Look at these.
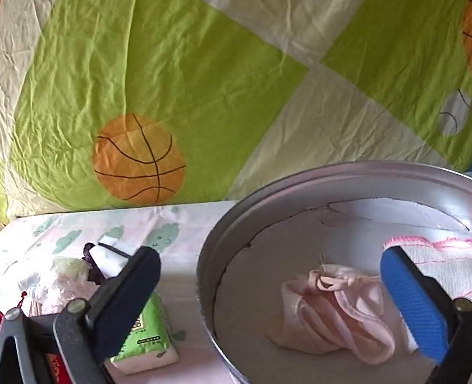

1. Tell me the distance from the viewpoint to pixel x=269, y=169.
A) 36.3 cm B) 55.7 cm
A
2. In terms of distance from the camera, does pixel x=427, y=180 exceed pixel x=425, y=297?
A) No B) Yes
B
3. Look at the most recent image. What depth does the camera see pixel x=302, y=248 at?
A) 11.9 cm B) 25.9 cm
B
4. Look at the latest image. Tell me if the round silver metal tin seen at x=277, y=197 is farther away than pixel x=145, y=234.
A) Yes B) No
B
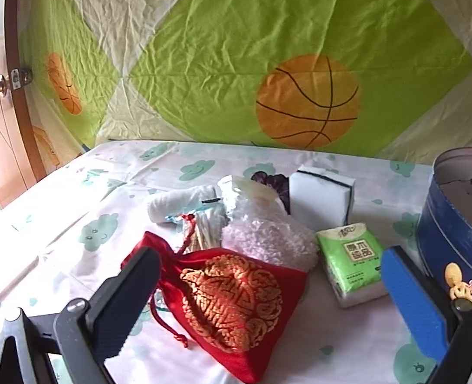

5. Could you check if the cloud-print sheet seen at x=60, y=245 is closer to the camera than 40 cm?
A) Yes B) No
A
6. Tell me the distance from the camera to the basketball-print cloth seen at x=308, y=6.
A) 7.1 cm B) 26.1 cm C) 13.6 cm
B
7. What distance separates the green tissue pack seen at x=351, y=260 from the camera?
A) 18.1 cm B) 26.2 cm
A
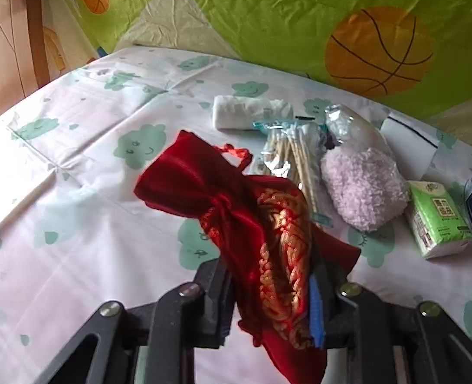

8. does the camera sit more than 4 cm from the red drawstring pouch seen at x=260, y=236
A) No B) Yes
B
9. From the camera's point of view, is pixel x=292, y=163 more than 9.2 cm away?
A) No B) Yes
B
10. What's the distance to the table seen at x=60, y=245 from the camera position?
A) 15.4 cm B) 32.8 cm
A
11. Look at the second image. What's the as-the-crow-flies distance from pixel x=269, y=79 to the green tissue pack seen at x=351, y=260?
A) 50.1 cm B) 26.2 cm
B
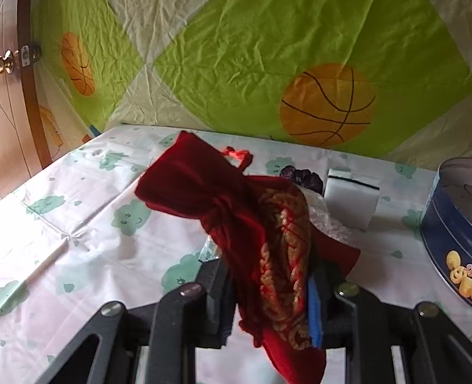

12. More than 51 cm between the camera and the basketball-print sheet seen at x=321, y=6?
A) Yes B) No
B
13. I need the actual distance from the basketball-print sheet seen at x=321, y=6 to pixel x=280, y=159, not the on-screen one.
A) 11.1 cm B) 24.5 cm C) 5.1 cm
B
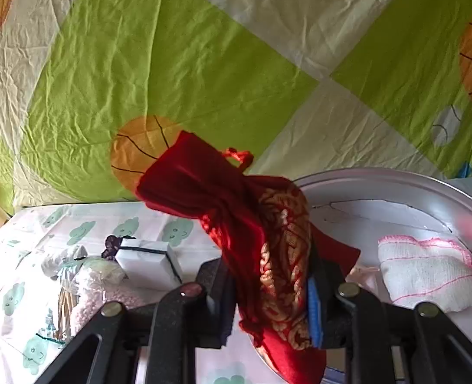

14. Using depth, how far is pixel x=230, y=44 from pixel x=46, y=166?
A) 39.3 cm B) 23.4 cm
A
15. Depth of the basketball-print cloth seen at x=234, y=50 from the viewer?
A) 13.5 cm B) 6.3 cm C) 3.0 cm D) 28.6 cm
D
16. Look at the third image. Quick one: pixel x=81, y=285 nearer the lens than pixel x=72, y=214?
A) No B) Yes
B
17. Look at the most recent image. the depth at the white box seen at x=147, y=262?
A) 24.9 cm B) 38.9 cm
A
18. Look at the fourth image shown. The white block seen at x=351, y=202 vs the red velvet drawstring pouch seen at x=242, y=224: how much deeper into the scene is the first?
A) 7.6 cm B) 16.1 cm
B
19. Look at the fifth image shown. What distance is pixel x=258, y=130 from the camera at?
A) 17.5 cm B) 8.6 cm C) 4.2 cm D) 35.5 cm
D
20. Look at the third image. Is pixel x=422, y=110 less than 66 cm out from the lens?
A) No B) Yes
B
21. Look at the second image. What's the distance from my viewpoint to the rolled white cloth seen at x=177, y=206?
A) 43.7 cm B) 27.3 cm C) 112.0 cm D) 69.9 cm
B
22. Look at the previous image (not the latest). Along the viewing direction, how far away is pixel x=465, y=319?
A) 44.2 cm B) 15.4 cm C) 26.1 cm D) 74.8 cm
B
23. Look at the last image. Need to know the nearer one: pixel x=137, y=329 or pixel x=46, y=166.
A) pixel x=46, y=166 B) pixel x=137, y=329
B
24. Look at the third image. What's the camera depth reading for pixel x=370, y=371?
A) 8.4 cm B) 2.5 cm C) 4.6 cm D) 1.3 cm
C
